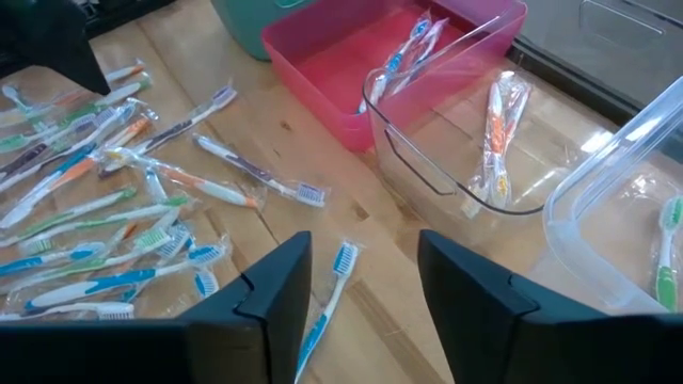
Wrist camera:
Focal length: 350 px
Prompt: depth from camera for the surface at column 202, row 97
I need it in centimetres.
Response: 45.0

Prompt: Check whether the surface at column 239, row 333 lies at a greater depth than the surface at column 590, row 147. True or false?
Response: False

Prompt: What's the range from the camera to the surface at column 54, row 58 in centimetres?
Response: 33.2

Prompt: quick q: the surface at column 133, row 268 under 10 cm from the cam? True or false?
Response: False

